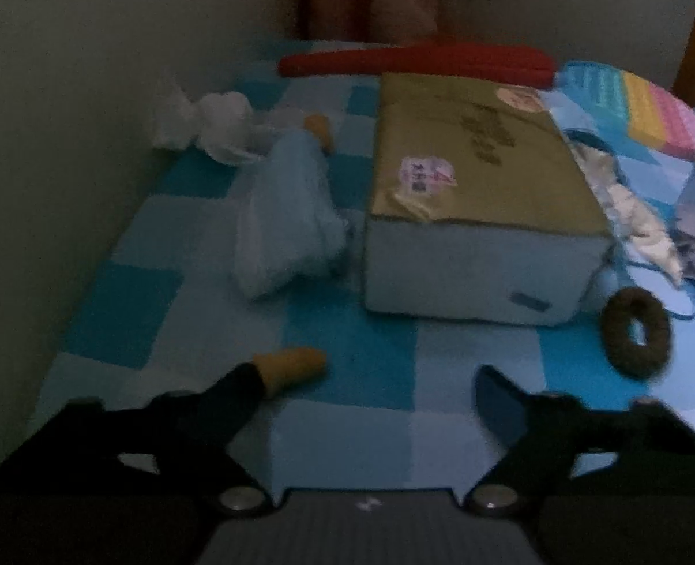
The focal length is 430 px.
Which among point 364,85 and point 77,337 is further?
point 364,85

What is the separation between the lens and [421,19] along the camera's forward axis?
44.4 centimetres

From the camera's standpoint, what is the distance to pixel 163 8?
212 mm

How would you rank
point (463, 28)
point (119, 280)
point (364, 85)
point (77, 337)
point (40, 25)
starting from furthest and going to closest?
point (463, 28) > point (364, 85) > point (119, 280) > point (77, 337) > point (40, 25)

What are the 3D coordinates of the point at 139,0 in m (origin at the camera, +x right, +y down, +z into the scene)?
(-0.121, -0.157, 0.185)

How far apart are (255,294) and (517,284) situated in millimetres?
106

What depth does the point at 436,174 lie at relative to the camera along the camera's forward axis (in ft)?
0.493

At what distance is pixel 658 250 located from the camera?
19.9 centimetres

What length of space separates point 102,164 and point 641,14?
1.213 m

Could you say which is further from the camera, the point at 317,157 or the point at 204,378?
the point at 317,157

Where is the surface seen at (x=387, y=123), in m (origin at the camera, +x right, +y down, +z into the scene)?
(0.017, -0.068, 0.175)

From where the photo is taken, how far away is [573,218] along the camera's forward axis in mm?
139

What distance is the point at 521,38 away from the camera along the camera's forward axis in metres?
0.912

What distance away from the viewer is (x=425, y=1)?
42.9 cm

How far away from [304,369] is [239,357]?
0.030 m

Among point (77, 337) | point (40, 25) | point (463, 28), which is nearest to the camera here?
point (40, 25)

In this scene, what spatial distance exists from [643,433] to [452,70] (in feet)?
1.202

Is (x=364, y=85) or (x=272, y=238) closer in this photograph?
(x=272, y=238)

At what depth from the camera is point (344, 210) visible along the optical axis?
0.227 m

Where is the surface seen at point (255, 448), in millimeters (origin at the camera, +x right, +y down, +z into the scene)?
(-33, 59, 143)

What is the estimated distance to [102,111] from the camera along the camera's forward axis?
0.184 metres

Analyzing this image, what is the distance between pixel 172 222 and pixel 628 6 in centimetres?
117.1

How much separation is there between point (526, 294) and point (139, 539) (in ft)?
0.511
